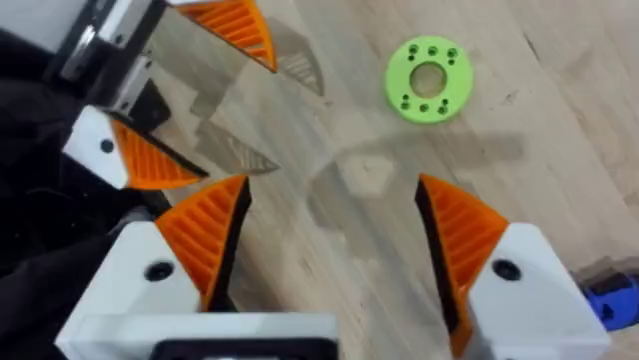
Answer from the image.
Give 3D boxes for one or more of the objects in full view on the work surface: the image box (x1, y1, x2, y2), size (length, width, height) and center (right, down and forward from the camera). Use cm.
green plastic ring: [385, 36, 473, 123], [8.2, 8.2, 1.8], [10.9, -10.0, 36.6] cm

